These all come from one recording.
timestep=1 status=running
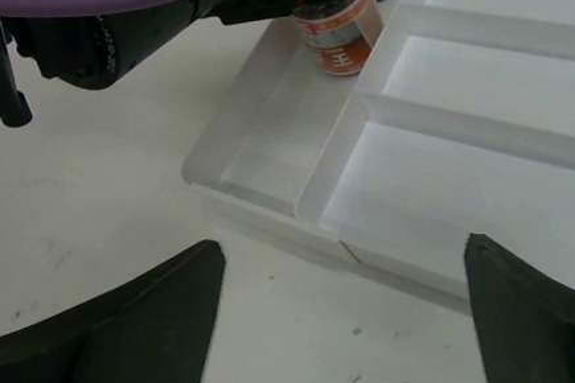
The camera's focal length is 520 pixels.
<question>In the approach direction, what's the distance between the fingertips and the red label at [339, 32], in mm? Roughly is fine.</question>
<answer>228</answer>
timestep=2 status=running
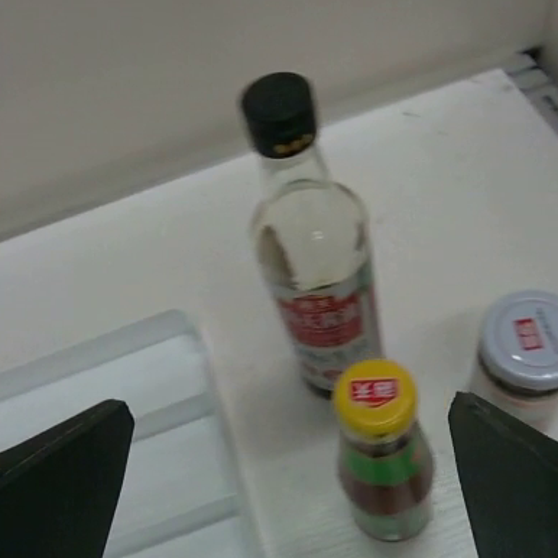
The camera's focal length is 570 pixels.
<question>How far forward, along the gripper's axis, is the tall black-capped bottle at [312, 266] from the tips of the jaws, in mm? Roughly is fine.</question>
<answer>135</answer>
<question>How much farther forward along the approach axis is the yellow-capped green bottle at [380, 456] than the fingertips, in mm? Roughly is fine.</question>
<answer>33</answer>
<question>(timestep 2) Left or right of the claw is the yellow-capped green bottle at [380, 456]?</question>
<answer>right</answer>
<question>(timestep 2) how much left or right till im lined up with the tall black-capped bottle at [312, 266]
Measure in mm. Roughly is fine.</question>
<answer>right: 9</answer>
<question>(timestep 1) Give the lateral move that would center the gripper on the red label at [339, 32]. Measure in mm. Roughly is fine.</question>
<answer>left: 8</answer>
